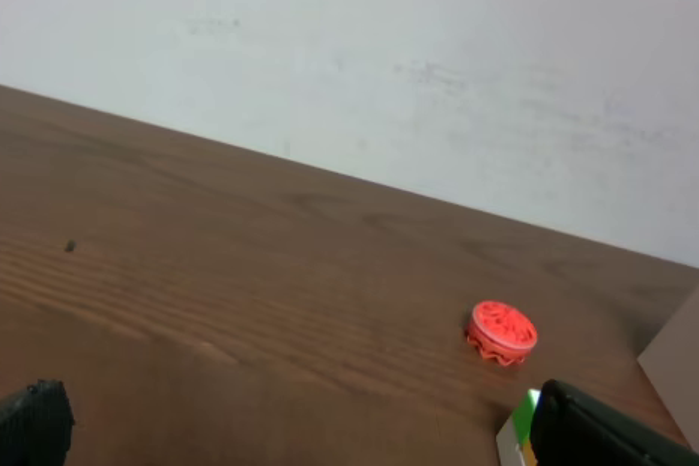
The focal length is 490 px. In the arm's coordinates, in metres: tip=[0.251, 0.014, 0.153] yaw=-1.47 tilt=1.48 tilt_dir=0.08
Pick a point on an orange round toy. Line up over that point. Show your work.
Orange round toy: at (502, 332)
Going straight down, the gripper lands: below the picture
Offset right in the picture ≈ 0.199 m
Offset up in the picture ≈ 0.219 m
Picture right, in the arm's axes = (cos(yaw), sin(yaw)) = (cos(-1.47), sin(-1.47)) = (0.101, -0.995)
Picture up, in the arm's axes = (-sin(yaw), cos(yaw)) = (0.995, 0.101)
Move = offset right * picture right + offset up * picture up = 0.199 * (0.101, -0.995) + 0.219 * (0.995, 0.101) = (0.238, -0.176) m
Goal = tip + move = (0.251, 0.014) + (0.238, -0.176) = (0.489, -0.162) m
Distance to move = sqrt(0.238^2 + (-0.176)^2) = 0.296 m
Lined up before the move (within 0.02 m)? 0.296 >= 0.02, so no
